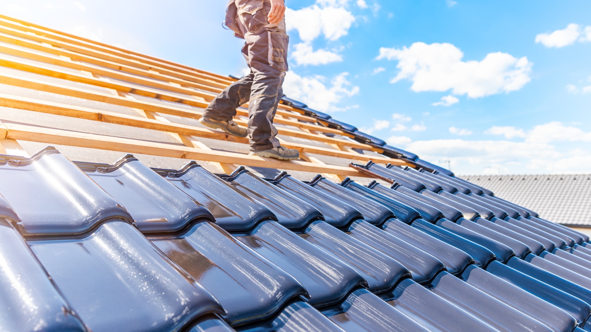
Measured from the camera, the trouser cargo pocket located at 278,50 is 2.16 m away.
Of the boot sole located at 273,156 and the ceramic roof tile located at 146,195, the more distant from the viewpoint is the boot sole.
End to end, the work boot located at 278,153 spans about 0.26 m.
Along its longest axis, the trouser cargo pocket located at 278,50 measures 0.20 m.
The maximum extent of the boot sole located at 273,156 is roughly 0.26 m.
